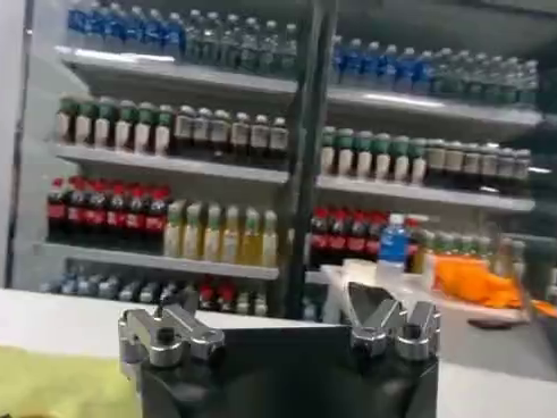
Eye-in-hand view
What's the range from the camera to the surface at [389, 84] (meters)? -> 1.51
Say the depth of the surface at [43, 156]. In meters, please. -> 1.36
What distance is the surface at [49, 349] from the camera at (meters)? -> 0.45
What's the camera depth reading for the surface at [267, 177] (meters)? -> 1.41
Distance of the surface at [267, 177] relative to the surface at [43, 156] (meters)? -> 0.83
Report the depth value at the surface at [245, 53]. In meters, please. -> 1.43
